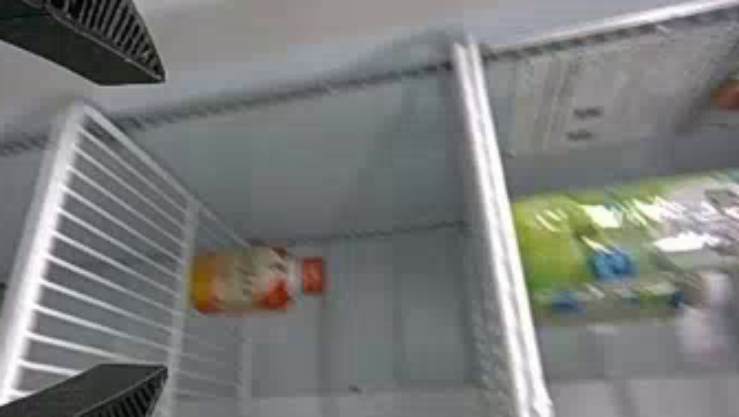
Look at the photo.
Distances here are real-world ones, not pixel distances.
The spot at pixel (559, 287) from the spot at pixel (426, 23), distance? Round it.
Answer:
about 18 cm
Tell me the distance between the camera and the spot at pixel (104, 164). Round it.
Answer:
about 40 cm
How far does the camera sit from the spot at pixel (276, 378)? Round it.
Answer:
about 58 cm
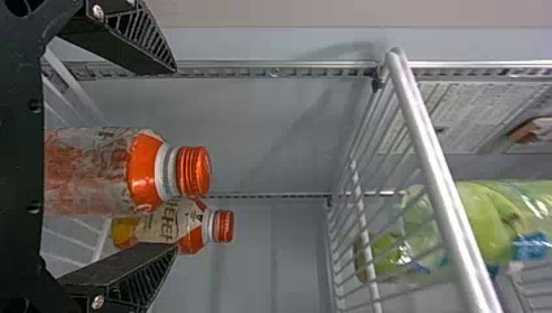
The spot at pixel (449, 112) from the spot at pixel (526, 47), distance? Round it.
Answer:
about 9 cm
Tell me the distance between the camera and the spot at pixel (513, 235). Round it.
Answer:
about 16 cm
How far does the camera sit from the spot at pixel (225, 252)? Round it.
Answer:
about 47 cm
